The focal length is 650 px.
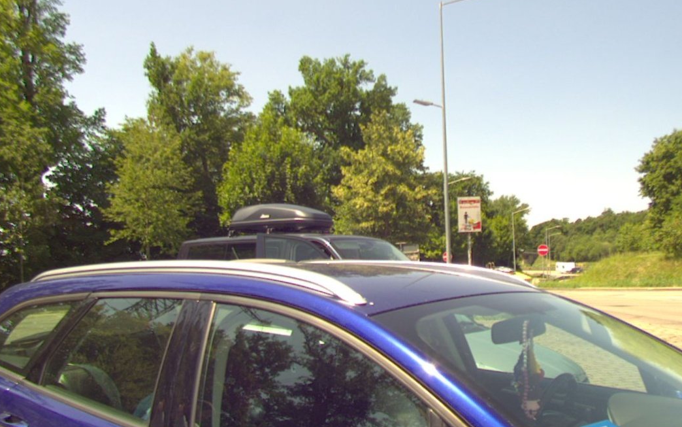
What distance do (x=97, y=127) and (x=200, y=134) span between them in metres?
7.28

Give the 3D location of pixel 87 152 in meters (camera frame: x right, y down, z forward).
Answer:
(-15.80, -3.69, 41.27)

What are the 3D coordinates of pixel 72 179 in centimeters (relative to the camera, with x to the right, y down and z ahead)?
(-1569, -191, 3855)

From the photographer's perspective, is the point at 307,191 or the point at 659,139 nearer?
the point at 307,191

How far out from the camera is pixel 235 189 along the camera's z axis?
3524cm

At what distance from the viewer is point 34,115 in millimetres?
39322

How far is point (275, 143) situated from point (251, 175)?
10.5 feet

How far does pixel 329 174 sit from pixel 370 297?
66.8 m

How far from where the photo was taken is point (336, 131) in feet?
235

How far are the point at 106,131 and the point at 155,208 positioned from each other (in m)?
18.7

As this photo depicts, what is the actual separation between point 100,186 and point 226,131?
1414cm

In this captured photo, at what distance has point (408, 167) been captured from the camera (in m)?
24.5

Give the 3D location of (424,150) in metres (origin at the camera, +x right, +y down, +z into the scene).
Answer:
(3.13, -2.27, 24.41)

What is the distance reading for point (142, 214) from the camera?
32579mm

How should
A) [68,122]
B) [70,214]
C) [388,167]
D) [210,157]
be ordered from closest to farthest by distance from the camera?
[388,167], [68,122], [70,214], [210,157]

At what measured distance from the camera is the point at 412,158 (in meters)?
24.6

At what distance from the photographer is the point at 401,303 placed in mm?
2494

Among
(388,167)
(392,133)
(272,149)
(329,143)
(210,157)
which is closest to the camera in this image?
(388,167)

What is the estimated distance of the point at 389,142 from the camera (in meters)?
25.1

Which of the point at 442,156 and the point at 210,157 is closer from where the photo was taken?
the point at 442,156

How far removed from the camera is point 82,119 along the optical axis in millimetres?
43906

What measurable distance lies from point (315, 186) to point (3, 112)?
1589cm

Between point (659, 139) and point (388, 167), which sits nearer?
point (388, 167)
